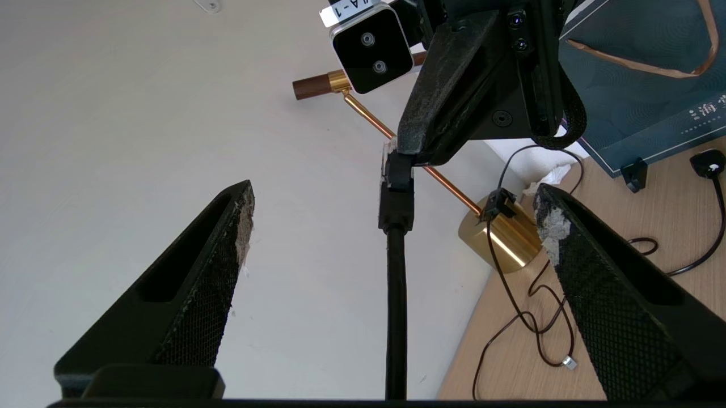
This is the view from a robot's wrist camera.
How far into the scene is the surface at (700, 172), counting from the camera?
roughly 46cm

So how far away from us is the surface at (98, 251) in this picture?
roughly 46cm

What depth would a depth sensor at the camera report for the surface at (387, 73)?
roughly 23cm

